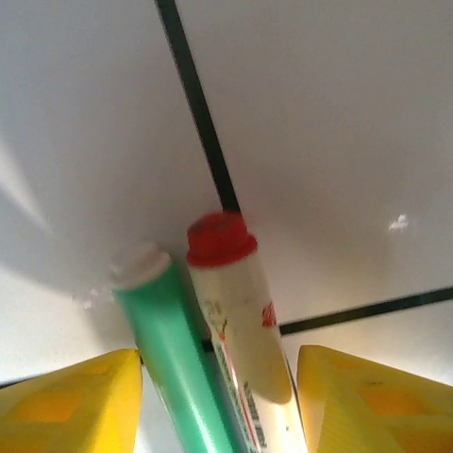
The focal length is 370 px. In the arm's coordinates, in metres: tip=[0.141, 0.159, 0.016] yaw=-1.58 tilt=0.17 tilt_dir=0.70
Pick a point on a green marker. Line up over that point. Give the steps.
Green marker: at (148, 292)
Going straight down, the gripper lands at: (218, 368)
Error right in the picture: about -0.016 m
Error up in the picture: about 0.021 m
Picture right, in the arm's axes = (cos(yaw), sin(yaw)) = (cos(-1.58), sin(-1.58)) = (-0.009, -1.000)
Picture up, in the arm's axes = (-sin(yaw), cos(yaw)) = (1.000, -0.009)
Move = error right * picture right + error up * picture up = -0.016 * (-0.009, -1.000) + 0.021 * (1.000, -0.009) = (0.021, 0.016) m
Goal = tip + move = (0.141, 0.159) + (0.021, 0.016) = (0.162, 0.175) m
Length of the move = sqrt(0.021^2 + 0.016^2) = 0.026 m
Already lined up (within 0.02 m)? 0.026 >= 0.02, so no
